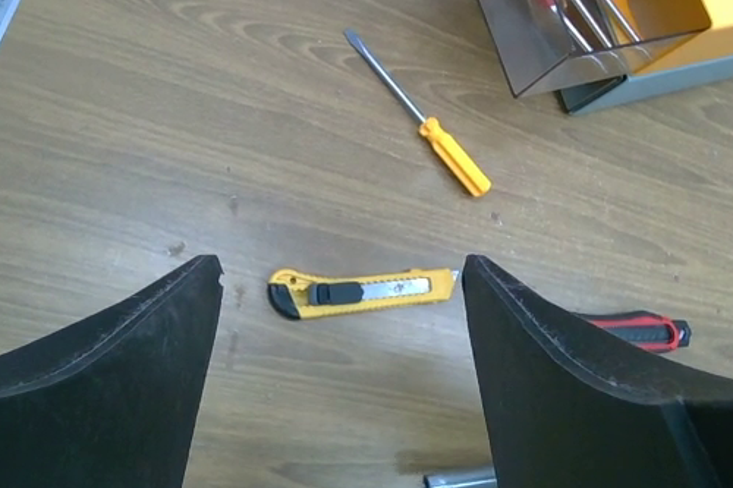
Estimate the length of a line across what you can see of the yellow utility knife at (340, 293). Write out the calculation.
Physical size ≈ 12.5 cm
Endpoints: (269, 293), (450, 293)
Size in pixels = 450 - 269 = 181 px
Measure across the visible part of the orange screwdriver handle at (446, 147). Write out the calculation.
Physical size ≈ 6.7 cm
Endpoints: (425, 122), (485, 193)
Size in pixels = sqrt((485 - 425)^2 + (193 - 122)^2) = 93 px
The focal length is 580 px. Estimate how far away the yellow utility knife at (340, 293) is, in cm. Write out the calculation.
Distance from the camera = focal length * physical size / size in pixels = 580 * 12.5 / 181 = 40.1 cm
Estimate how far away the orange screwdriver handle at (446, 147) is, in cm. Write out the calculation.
Distance from the camera = focal length * physical size / size in pixels = 580 * 6.7 / 93 = 41.8 cm
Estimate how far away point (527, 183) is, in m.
0.450
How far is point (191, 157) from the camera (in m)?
0.382
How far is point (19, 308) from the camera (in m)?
0.332
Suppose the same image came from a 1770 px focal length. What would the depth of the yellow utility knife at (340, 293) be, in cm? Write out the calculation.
Distance from the camera = focal length * physical size / size in pixels = 1770 * 12.5 / 181 = 122.2 cm
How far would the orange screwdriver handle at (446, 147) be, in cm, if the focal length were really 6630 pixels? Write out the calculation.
Distance from the camera = focal length * physical size / size in pixels = 6630 * 6.7 / 93 = 477.6 cm
